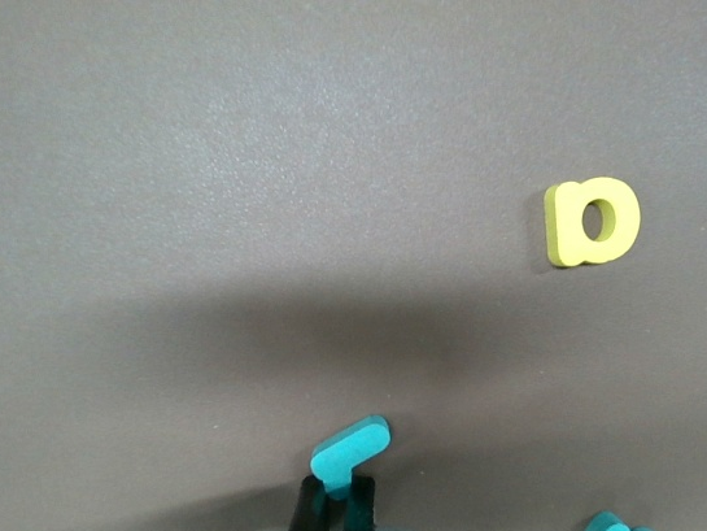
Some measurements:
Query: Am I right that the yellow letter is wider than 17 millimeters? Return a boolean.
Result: true
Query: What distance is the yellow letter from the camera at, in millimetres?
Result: roughly 143 millimeters
